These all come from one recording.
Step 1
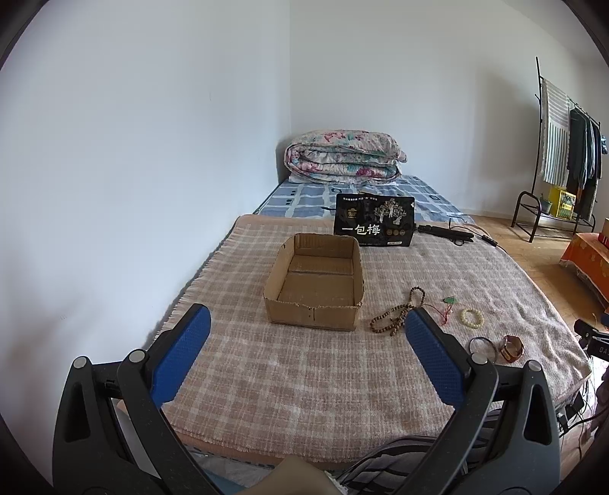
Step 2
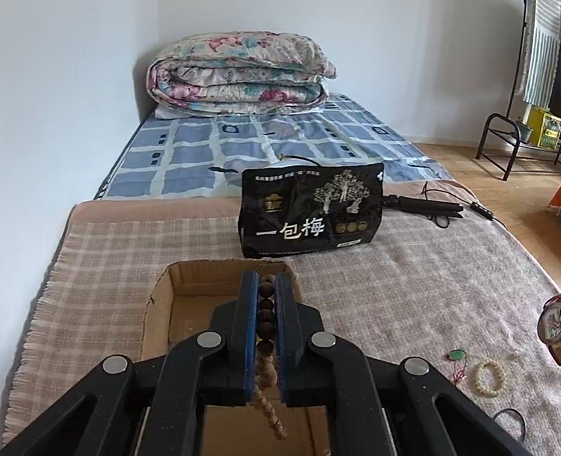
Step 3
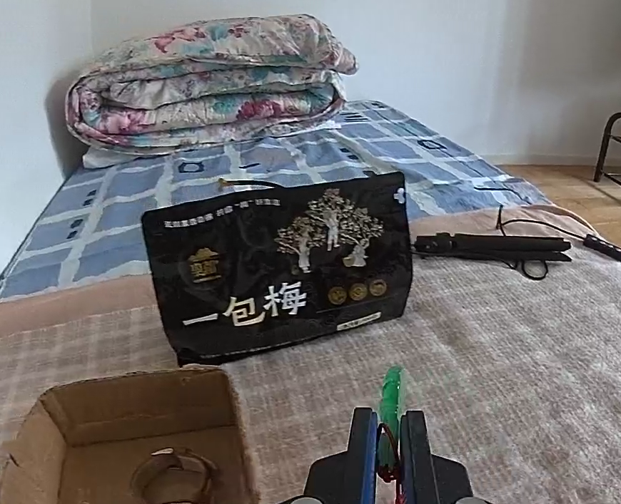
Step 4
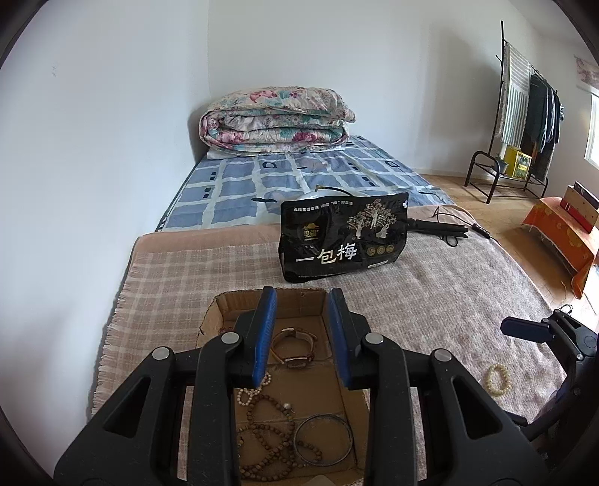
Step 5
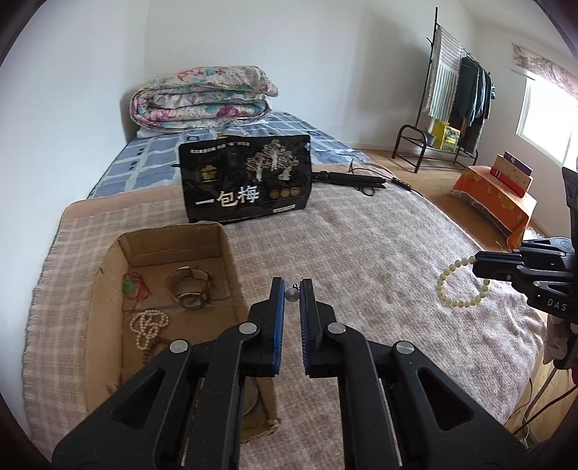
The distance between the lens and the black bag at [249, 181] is 14.7 inches.
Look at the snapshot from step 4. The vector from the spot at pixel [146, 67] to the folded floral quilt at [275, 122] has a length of 25.7 inches.
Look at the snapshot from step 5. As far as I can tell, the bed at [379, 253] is 14.5 inches from the camera.
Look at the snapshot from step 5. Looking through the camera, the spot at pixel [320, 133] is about 42.1 inches away.
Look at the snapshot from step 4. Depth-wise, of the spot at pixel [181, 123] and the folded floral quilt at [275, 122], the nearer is the spot at pixel [181, 123].
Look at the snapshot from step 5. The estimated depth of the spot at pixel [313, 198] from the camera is 19.3 inches.
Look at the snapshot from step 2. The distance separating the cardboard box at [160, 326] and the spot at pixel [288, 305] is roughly 11.3 inches.
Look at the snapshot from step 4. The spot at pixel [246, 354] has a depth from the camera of 2.9 inches.
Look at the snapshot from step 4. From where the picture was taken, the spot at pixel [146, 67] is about 15.8 inches away.
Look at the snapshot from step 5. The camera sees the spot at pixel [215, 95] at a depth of 35.1 inches.
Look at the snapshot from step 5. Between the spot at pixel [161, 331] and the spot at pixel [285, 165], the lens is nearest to the spot at pixel [161, 331].
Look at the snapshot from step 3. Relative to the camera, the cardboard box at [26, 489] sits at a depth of 9.0 inches.
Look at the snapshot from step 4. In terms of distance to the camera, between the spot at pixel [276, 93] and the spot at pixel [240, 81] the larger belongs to the spot at pixel [240, 81].
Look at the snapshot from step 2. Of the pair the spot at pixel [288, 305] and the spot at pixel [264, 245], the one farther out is the spot at pixel [264, 245].
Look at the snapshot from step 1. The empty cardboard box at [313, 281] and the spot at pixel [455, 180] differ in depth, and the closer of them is the empty cardboard box at [313, 281].
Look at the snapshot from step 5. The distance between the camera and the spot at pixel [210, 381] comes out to 2.0 inches.
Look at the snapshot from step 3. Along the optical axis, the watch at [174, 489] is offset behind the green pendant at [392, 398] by 6.0 inches.
